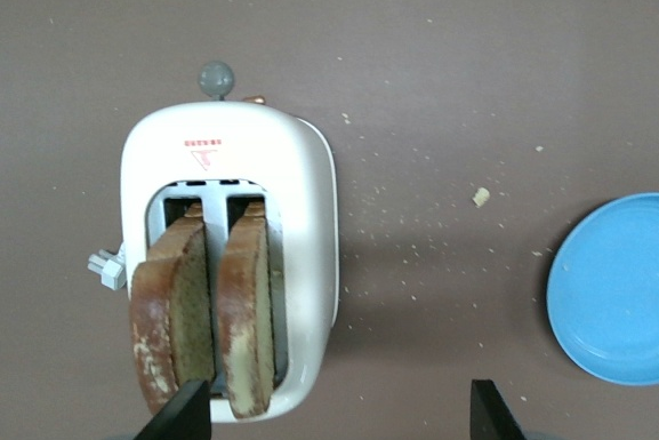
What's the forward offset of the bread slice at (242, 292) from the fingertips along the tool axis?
About 5.9 centimetres.
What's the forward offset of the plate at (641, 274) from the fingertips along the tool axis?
About 29.2 centimetres.
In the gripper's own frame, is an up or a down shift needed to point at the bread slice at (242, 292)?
Up.
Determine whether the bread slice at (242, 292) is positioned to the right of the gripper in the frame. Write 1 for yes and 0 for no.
0
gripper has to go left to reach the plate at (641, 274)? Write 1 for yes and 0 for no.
0
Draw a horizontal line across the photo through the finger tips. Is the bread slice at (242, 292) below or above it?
Above.
